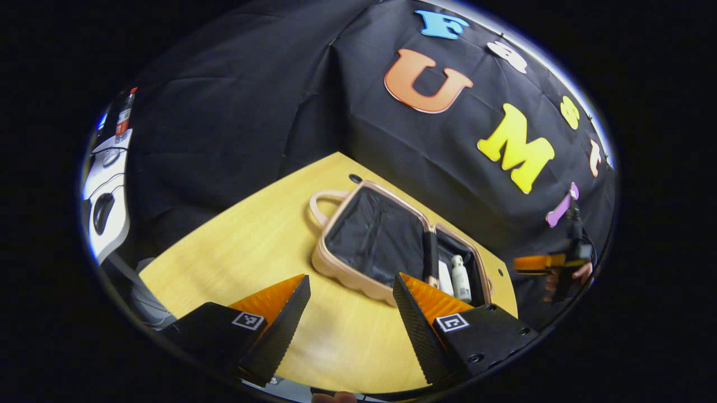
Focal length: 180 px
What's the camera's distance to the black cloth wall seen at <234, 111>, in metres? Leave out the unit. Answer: 0.425
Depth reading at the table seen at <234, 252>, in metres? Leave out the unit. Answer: 0.206
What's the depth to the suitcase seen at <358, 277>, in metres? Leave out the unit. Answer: 0.232
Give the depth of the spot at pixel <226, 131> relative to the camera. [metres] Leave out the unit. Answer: 0.458
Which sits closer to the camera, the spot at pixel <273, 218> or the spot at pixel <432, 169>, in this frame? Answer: spot at pixel <273, 218>
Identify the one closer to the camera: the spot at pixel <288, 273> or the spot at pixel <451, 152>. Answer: spot at pixel <288, 273>
